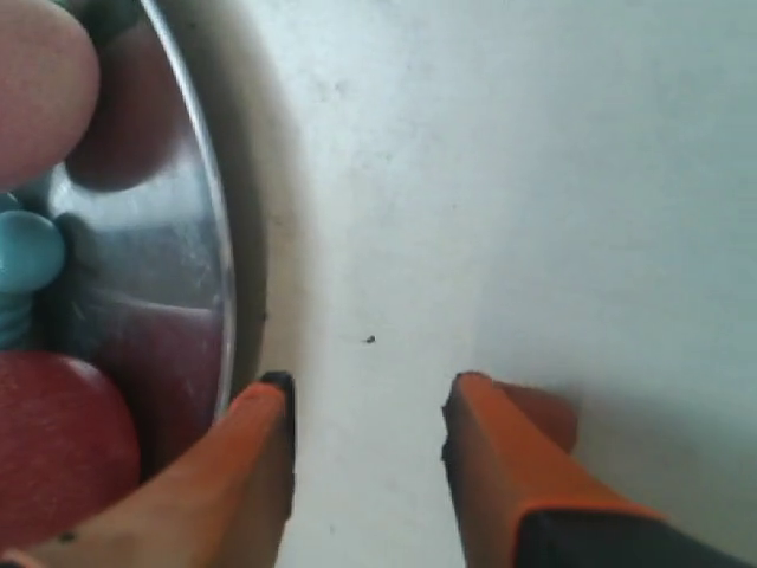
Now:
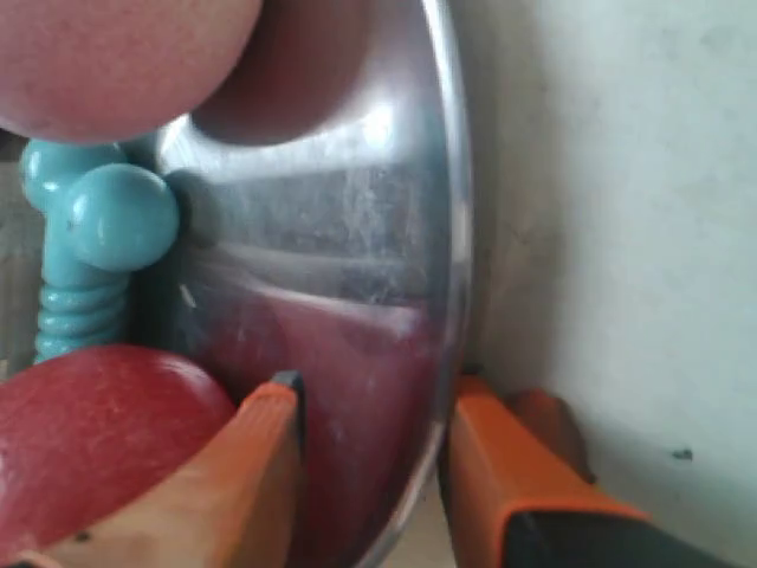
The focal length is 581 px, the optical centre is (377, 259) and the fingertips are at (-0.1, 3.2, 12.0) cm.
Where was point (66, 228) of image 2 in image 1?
out of view
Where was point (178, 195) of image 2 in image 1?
[63, 233]
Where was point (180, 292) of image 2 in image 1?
[72, 309]
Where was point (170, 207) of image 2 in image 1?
[57, 242]
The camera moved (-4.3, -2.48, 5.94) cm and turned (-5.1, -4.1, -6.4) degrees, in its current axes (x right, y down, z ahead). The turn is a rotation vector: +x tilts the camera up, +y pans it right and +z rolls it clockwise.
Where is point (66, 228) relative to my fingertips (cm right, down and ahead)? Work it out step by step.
Match in image 1: out of view, so can't triangulate
Estimated depth ≈ 16.6 cm
Right of the camera = (x - centre x) · depth / focal length = (66 - 377) · 16.6 / 581 = -8.9 cm
Down from the camera = (y - centre y) · depth / focal length = (228 - 259) · 16.6 / 581 = -0.9 cm
From the fingertips = (right, down, depth) - fingertips = (-8.9, -0.9, 16.6) - (-0.1, 3.2, 12.0) = (-8.8, -4.1, 4.6) cm
If I closed now, would that point be between the fingertips? no
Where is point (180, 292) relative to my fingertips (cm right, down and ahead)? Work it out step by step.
Match in image 1: (72, 309)
Lens distortion: small
Corrected for the turn = (72, 309) rotated by (5.1, 4.1, 6.4) degrees = (123, 226)
Shift in y = 226 - 292 = -66 px
Pixels from centre = 226 - 259 = -33 px
Depth = (focal length · move down - pixels from centre · move ahead) / shift = (581 · (-2.48) - (-33) · 5.94) / (-66) = (-1440.88 - (-196.02)) / (-66) = -1244.86 / (-66) = 18.9 cm
Right of the camera = (x - centre x) · depth / focal length = (180 - 377) · 18.9 / 581 = -6.4 cm
Down from the camera = (y - centre y) · depth / focal length = (292 - 259) · 18.9 / 581 = 1.1 cm
From the fingertips = (right, down, depth) - fingertips = (-6.4, 1.1, 18.9) - (-0.1, 3.2, 12.0) = (-6.3, -2.1, 6.9) cm
If I closed now, would that point be between the fingertips? no
